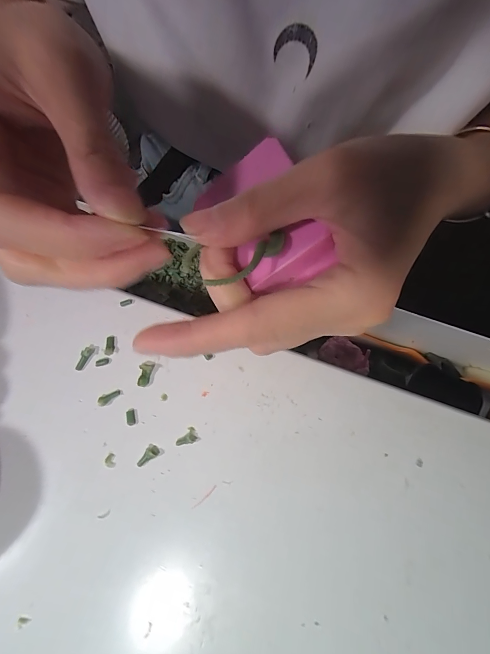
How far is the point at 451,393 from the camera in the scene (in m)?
0.26

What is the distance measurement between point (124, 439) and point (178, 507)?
43 mm

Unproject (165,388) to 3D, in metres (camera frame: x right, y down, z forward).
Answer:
(-0.043, 0.033, 0.171)

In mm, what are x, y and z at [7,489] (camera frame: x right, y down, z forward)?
(-115, 78, 154)

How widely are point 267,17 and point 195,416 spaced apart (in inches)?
8.09

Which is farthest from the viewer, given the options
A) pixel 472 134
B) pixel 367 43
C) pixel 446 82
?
pixel 472 134

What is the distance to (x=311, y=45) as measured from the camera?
0.531 ft

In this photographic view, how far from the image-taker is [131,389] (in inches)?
6.71

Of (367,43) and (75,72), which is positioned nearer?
(75,72)

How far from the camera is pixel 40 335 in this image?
0.588 feet

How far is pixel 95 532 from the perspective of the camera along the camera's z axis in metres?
0.15

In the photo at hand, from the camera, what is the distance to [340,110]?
18.0 centimetres

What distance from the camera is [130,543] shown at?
0.15m

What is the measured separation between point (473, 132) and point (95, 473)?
29.2 centimetres

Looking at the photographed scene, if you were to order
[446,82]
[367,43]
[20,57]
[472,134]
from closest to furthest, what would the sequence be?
[20,57] < [367,43] < [446,82] < [472,134]

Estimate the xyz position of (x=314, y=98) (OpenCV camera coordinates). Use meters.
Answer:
(0.038, -0.125, 0.175)

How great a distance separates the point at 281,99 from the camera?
0.18m

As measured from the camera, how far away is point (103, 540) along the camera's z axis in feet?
0.49

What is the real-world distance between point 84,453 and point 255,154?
0.550ft

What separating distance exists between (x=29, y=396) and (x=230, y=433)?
10.7 centimetres

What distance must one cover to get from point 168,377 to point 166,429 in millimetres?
27

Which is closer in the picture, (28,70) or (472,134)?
(28,70)

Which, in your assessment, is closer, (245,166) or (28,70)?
(28,70)
